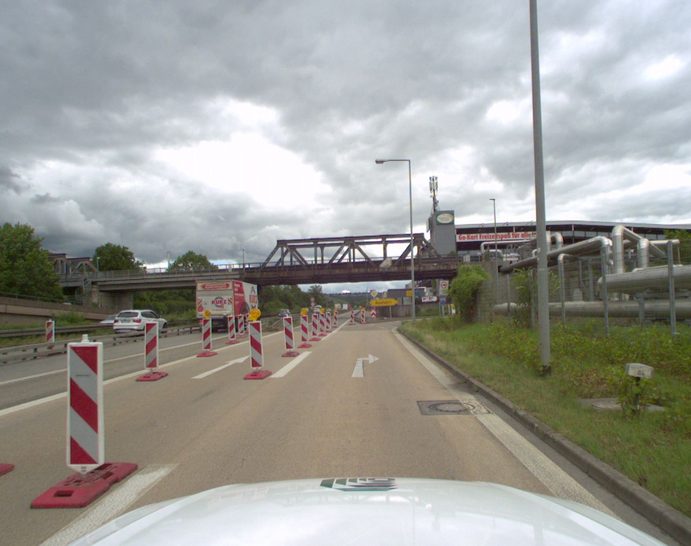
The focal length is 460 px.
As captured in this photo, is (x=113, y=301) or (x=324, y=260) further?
(x=113, y=301)

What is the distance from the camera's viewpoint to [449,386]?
28.3ft

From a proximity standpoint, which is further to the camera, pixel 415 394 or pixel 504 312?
pixel 504 312

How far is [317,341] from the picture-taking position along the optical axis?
20.8 m

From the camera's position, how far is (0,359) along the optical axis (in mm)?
13889

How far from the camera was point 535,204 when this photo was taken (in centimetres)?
866

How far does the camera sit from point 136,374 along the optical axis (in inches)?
436

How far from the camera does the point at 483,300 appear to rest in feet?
82.3

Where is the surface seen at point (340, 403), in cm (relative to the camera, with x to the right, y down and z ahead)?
(-8, 206, 718)

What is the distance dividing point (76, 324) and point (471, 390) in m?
26.3

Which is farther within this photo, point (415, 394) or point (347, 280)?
point (347, 280)

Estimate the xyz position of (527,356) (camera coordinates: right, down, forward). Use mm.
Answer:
(3512, 1587, 8641)

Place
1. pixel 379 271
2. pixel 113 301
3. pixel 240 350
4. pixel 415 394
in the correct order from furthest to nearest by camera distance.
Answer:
pixel 113 301 > pixel 379 271 > pixel 240 350 > pixel 415 394

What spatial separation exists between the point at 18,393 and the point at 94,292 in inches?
2640

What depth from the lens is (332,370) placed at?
436 inches

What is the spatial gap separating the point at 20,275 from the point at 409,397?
60275 mm

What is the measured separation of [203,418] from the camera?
21.1 ft

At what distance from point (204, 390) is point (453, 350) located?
7347 mm

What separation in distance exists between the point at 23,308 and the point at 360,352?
35528 mm

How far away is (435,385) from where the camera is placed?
28.7 feet

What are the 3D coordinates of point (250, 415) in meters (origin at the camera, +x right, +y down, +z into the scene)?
(-1.36, 2.04, 6.51)

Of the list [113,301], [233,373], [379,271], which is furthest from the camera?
[113,301]

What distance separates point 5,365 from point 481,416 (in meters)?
14.8
